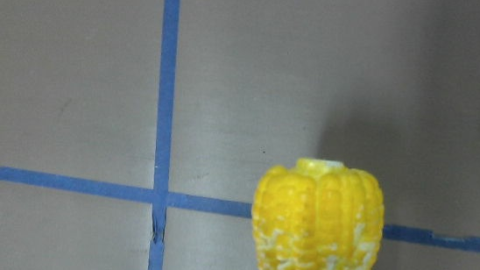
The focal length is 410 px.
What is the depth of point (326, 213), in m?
0.138
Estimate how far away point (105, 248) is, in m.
0.278
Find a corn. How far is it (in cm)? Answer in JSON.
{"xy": [318, 209], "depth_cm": 13.8}
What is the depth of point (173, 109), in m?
0.258
